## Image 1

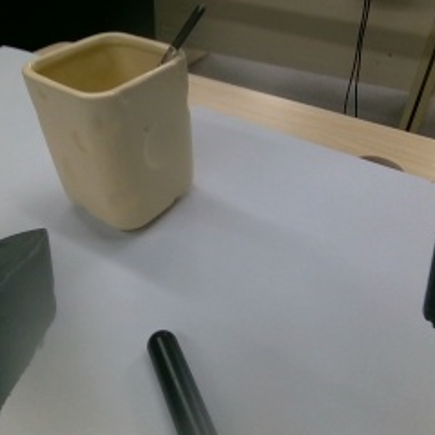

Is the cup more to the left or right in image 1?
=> left
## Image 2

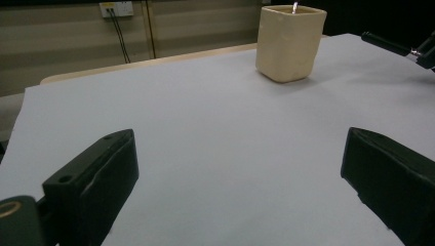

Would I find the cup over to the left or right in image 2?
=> right
